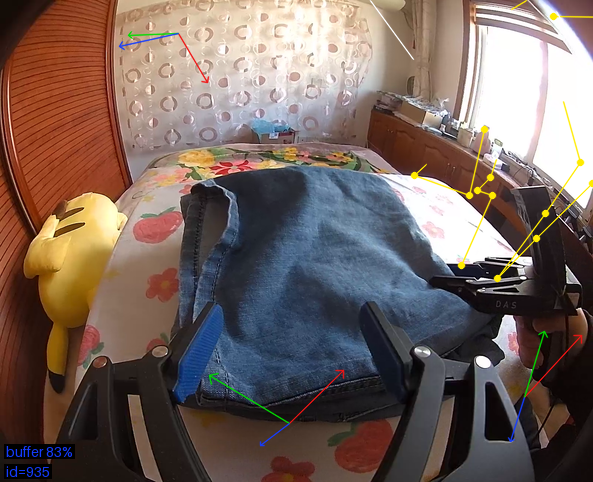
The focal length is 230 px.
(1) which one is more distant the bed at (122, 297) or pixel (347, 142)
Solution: pixel (347, 142)
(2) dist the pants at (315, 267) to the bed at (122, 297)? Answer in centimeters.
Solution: around 20 cm
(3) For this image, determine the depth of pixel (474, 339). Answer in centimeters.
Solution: around 14 cm
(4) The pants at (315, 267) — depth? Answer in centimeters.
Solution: around 19 cm
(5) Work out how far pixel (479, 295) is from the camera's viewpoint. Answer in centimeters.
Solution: around 15 cm
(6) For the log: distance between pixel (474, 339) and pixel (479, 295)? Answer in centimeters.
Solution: around 4 cm
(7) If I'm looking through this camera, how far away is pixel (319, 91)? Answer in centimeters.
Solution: around 173 cm
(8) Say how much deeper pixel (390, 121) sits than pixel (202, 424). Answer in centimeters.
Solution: around 162 cm
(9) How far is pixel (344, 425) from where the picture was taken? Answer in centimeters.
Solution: around 13 cm
